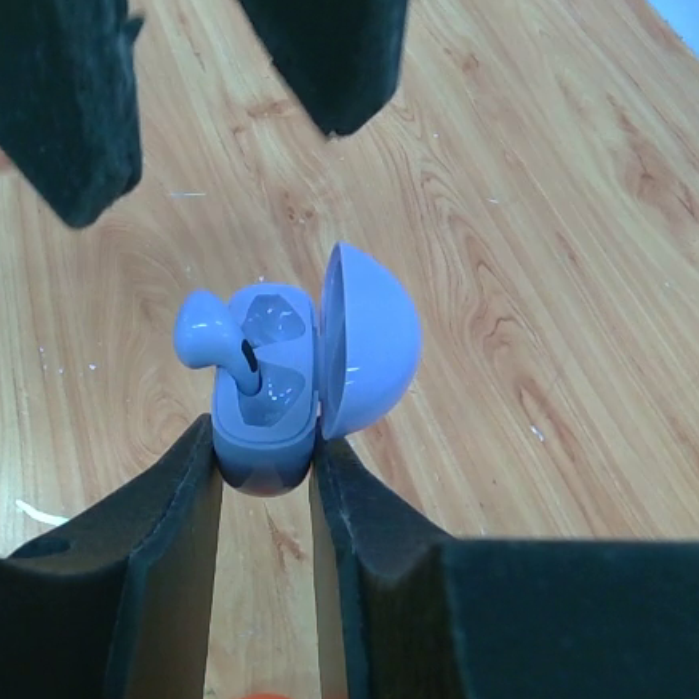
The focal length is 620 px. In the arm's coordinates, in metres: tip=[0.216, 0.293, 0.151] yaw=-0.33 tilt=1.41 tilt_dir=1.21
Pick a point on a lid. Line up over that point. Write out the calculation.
Lid: at (368, 346)
Spot straight below the gripper: (267, 432)
Offset right in the image ≈ 0.010 m
Offset up in the image ≈ -0.002 m
Image right, in the arm's axes = (cos(yaw), sin(yaw)) = (cos(-0.33), sin(-0.33)) = (0.946, -0.324)
Image up, in the arm's axes = (-sin(yaw), cos(yaw)) = (0.324, 0.946)
Move = offset right × image right + offset up × image up = 0.010 × (0.946, -0.324) + (-0.002) × (0.324, 0.946) = (0.009, -0.005) m
Goal = tip + move = (0.216, 0.293) + (0.009, -0.005) = (0.225, 0.288) m
Length of the move = √(0.009² + (-0.005)²) = 0.010 m
Lined up to begin with (within 0.02 m)? 0.010 < 0.02, so yes
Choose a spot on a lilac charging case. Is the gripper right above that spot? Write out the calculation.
Lilac charging case: at (339, 367)
Spot straight below the gripper: (267, 432)
Offset right in the image ≈ 0.006 m
Offset up in the image ≈ -0.004 m
Image right, in the arm's axes = (cos(yaw), sin(yaw)) = (cos(-0.33), sin(-0.33)) = (0.946, -0.324)
Image up, in the arm's axes = (-sin(yaw), cos(yaw)) = (0.324, 0.946)
Move = offset right × image right + offset up × image up = 0.006 × (0.946, -0.324) + (-0.004) × (0.324, 0.946) = (0.004, -0.006) m
Goal = tip + move = (0.216, 0.293) + (0.004, -0.006) = (0.220, 0.287) m
Length of the move = √(0.004² + (-0.006)²) = 0.007 m
Lined up (within 0.02 m)? 0.007 < 0.02, so yes
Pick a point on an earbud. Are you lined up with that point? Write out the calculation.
Earbud: at (208, 338)
Spot straight below the gripper: (267, 432)
Offset right in the image ≈ -0.018 m
Offset up in the image ≈ 0.002 m
Image right, in the arm's axes = (cos(yaw), sin(yaw)) = (cos(-0.33), sin(-0.33)) = (0.946, -0.324)
Image up, in the arm's axes = (-sin(yaw), cos(yaw)) = (0.324, 0.946)
Move = offset right × image right + offset up × image up = -0.018 × (0.946, -0.324) + 0.002 × (0.324, 0.946) = (-0.016, 0.008) m
Goal = tip + move = (0.216, 0.293) + (-0.016, 0.008) = (0.200, 0.301) m
Length of the move = √((-0.016)² + 0.008²) = 0.018 m
Lined up (within 0.02 m)? 0.018 < 0.02, so yes
